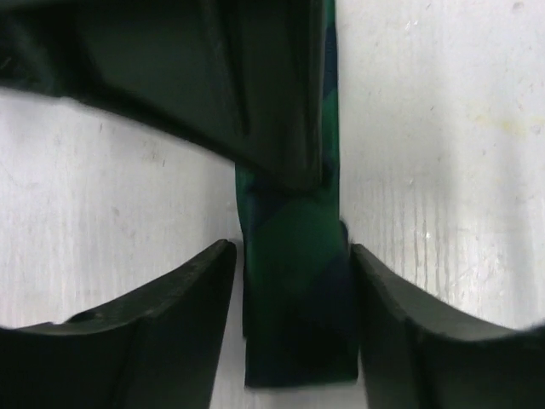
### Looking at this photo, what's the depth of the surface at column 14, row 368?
0.047 meters

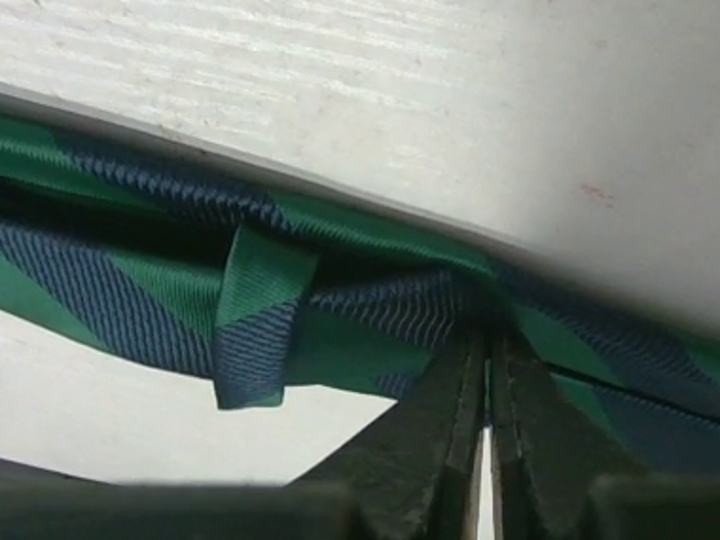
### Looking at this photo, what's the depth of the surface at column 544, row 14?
0.088 meters

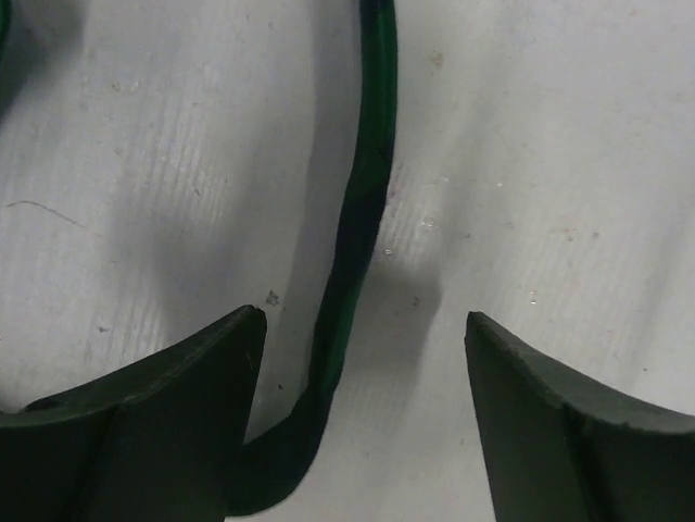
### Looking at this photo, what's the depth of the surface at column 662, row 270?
0.182 meters

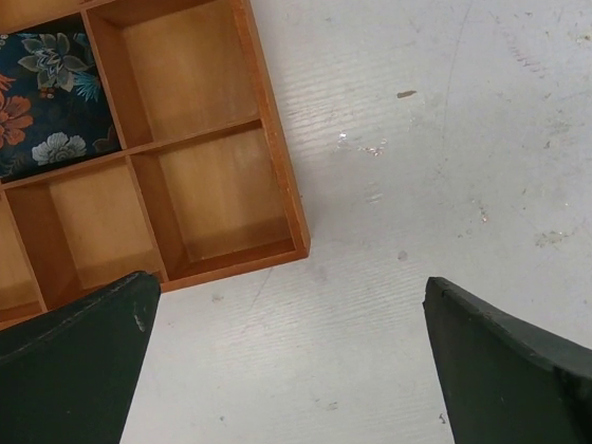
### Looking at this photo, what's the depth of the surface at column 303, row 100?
0.309 meters

